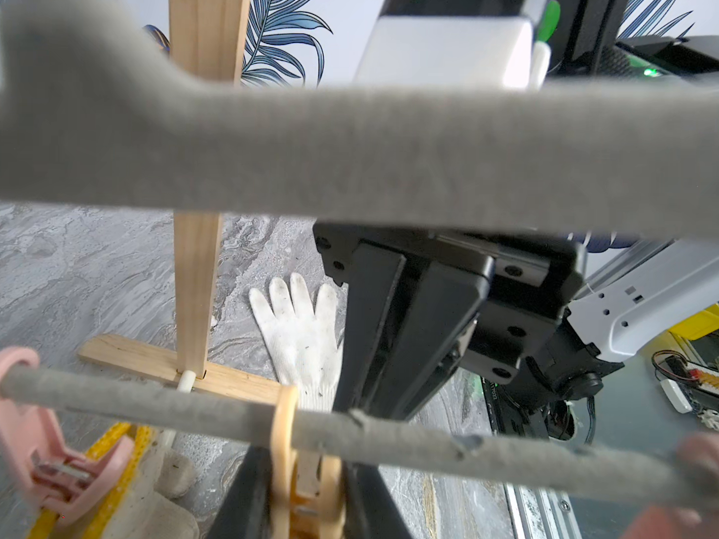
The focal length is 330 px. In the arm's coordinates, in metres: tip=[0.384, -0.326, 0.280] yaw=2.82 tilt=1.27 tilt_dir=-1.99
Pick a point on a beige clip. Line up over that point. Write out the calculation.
Beige clip: at (284, 448)
Going straight down, the gripper lands at: (311, 454)
Offset right in the image ≈ -0.013 m
Offset up in the image ≈ -0.005 m
Image right, in the arm's axes = (cos(yaw), sin(yaw)) = (cos(2.82), sin(2.82)) = (-0.949, 0.316)
Image up, in the arm's axes = (-sin(yaw), cos(yaw)) = (-0.316, -0.949)
Move = offset right * image right + offset up * image up = -0.013 * (-0.949, 0.316) + (-0.005) * (-0.316, -0.949) = (0.014, 0.001) m
New position = tip + move = (0.384, -0.326) + (0.014, 0.001) = (0.398, -0.325) m
Length of the move = sqrt(0.014^2 + 0.001^2) = 0.014 m
Lined up already (within 0.02 m)? 0.014 < 0.02, so yes
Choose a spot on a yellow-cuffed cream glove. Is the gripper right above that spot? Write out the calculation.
Yellow-cuffed cream glove: at (145, 520)
Going straight down, the gripper lands at: (311, 454)
Offset right in the image ≈ -0.066 m
Offset up in the image ≈ 0.025 m (measured parallel to the ground, though from here the point appears below the landing spot)
Image right, in the arm's axes = (cos(yaw), sin(yaw)) = (cos(2.82), sin(2.82)) = (-0.949, 0.316)
Image up, in the arm's axes = (-sin(yaw), cos(yaw)) = (-0.316, -0.949)
Move = offset right * image right + offset up * image up = -0.066 * (-0.949, 0.316) + 0.025 * (-0.316, -0.949) = (0.055, -0.045) m
New position = tip + move = (0.384, -0.326) + (0.055, -0.045) = (0.439, -0.371) m
Length of the move = sqrt(0.055^2 + (-0.045)^2) = 0.071 m
Lined up (within 0.02 m)? 0.071 >= 0.02, so no
